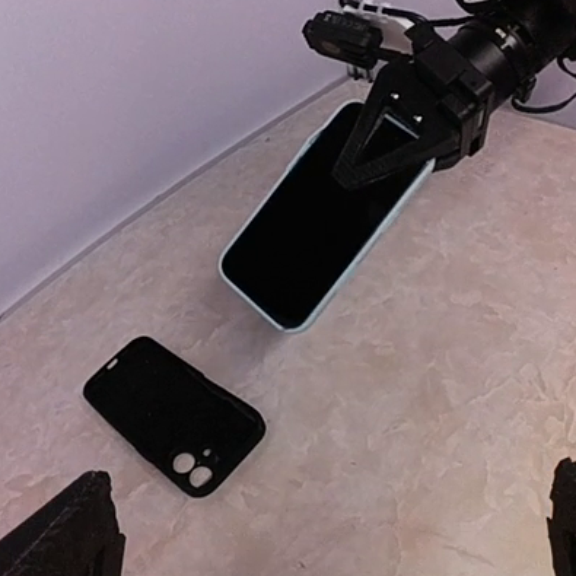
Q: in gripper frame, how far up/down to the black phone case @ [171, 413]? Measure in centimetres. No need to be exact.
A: Down 18 cm.
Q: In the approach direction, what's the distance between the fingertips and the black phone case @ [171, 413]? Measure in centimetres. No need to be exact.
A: Approximately 20 cm.
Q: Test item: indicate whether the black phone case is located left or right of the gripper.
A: Left.
